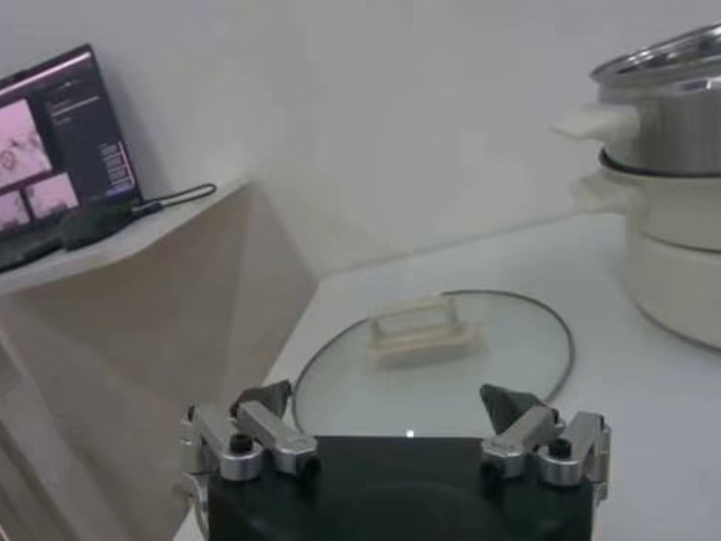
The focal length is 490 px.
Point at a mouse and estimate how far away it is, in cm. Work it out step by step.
Position in the image: (93, 222)
Opposite edges: (60, 234), (133, 208)
Apparent size = sqrt((133 - 60)**2 + (234 - 208)**2) = 77 px
True size ~ 9.8 cm
Distance = focal length * true size / apparent size = 490 * 9.8 / 77 = 62.4 cm
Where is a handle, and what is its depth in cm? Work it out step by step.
Position in the image: (606, 122)
Opposite edges: (558, 124), (639, 124)
Apparent size = 639 - 558 = 81 px
True size ~ 6.2 cm
Distance = focal length * true size / apparent size = 490 * 6.2 / 81 = 37.5 cm
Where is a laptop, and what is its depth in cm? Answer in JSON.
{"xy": [31, 140], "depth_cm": 81.0}
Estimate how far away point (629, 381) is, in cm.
38.3
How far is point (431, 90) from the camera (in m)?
0.704
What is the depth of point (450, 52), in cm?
68.3
